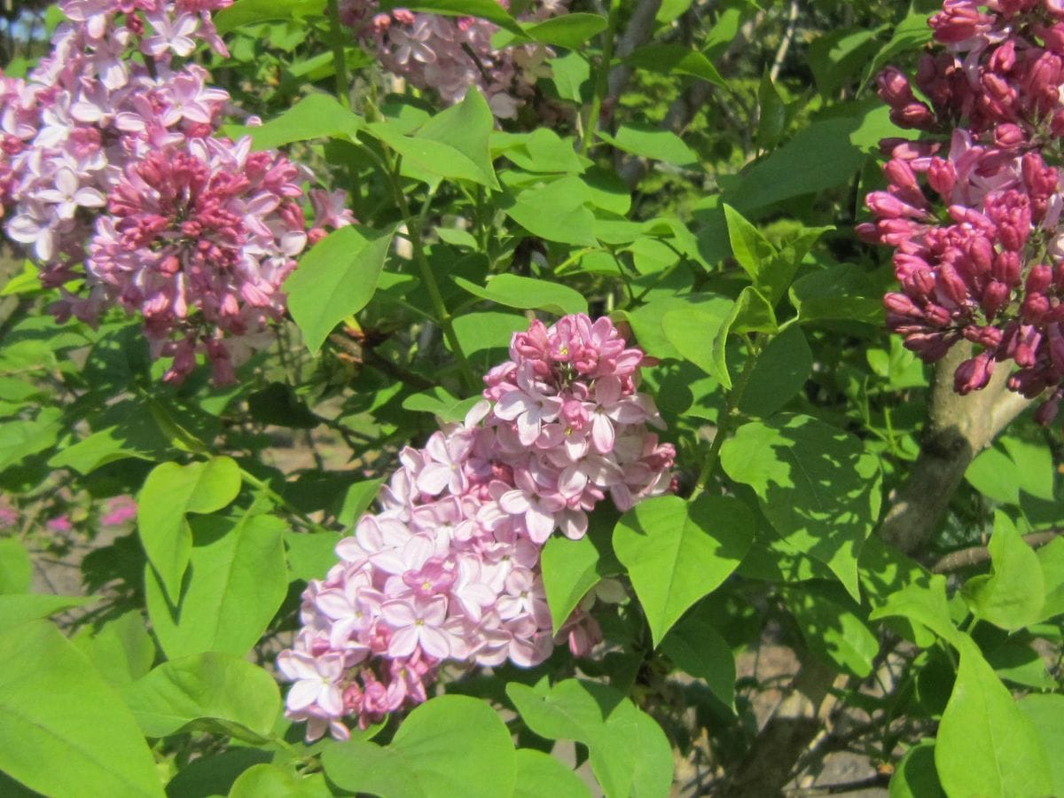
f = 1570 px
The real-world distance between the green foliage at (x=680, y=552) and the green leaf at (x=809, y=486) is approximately 50 mm.
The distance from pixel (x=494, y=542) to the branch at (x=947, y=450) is 201 mm.
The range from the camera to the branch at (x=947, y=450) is 634 mm.
